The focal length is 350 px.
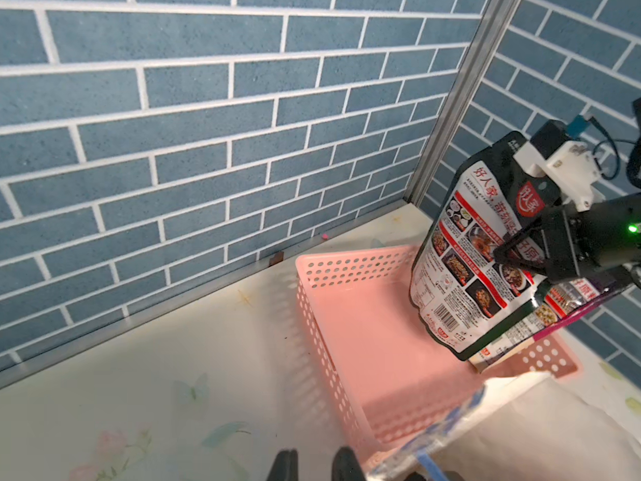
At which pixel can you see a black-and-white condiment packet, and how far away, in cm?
(464,257), 43.1 cm

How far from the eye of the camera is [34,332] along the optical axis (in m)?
0.385

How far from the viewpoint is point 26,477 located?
0.326 meters

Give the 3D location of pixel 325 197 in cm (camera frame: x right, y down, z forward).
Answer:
(0.8, -6.7, 60.4)

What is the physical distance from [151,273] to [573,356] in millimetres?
571

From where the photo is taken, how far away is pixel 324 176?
56.5 centimetres

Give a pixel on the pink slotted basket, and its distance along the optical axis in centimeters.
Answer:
(368, 310), 55.3 centimeters

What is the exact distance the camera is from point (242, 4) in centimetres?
32.8

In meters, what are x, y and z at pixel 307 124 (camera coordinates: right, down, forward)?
(-0.018, -0.144, 0.475)

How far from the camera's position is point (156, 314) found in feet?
1.566

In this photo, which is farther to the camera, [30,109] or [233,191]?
[233,191]

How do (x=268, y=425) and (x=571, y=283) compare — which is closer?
(x=571, y=283)

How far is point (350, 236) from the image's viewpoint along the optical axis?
26.59 inches

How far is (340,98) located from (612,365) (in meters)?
0.651

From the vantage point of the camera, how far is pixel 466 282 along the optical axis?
434 mm

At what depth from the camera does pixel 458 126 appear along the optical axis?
0.708m

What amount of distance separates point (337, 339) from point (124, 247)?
301mm

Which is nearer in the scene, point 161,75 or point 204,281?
point 161,75

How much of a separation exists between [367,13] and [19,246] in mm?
440
